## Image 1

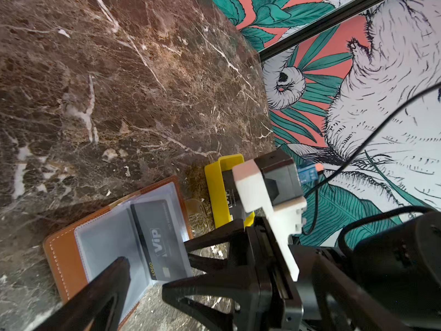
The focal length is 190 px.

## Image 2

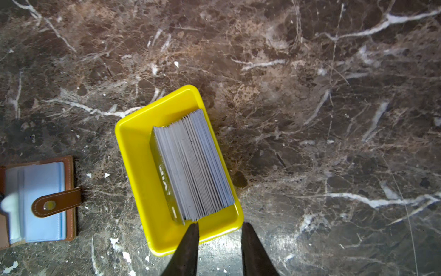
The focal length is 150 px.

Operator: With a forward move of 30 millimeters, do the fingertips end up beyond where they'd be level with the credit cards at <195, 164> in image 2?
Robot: No
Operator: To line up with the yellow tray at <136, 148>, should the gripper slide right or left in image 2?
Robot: Left
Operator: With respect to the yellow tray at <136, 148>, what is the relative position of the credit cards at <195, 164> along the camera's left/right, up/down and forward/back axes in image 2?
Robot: 70 millimeters right, then 13 millimeters down, then 30 millimeters back
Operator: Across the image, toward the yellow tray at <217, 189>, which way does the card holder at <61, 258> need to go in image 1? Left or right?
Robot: Right
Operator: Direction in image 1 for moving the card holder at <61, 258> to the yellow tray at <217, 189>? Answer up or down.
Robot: Up
